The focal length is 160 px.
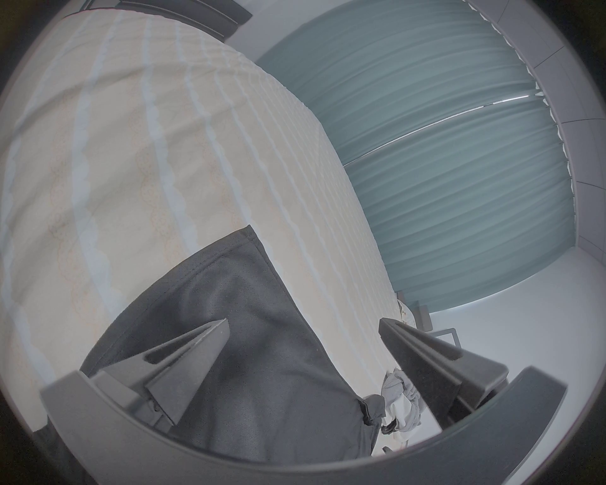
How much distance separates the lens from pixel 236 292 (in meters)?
0.14

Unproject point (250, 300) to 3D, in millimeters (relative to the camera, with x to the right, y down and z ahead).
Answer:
(-48, 53, 142)

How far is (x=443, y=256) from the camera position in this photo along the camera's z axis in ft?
3.92

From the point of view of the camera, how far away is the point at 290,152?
1.162 feet

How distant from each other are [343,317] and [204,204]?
1.013ft

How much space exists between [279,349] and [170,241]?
0.14 m

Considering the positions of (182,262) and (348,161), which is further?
(348,161)

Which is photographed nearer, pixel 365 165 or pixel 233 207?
pixel 233 207

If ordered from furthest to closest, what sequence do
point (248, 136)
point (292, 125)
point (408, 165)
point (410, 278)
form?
1. point (410, 278)
2. point (408, 165)
3. point (292, 125)
4. point (248, 136)

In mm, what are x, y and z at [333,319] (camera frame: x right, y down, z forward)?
(54, 136, 272)

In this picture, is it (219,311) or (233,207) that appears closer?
(219,311)

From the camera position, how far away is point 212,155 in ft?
0.54

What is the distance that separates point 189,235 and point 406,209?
1500mm

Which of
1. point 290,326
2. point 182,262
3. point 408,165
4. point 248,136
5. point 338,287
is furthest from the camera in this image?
point 408,165

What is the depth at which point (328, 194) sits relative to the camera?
0.49 metres

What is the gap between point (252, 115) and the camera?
10.64 inches

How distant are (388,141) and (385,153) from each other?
106 millimetres

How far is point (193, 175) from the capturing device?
0.454 feet

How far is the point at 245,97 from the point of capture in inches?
10.50

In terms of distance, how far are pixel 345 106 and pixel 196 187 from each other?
1.57 meters

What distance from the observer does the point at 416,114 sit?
0.93 m

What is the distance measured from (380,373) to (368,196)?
4.193 feet

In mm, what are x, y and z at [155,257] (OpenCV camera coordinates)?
(-108, 11, 95)
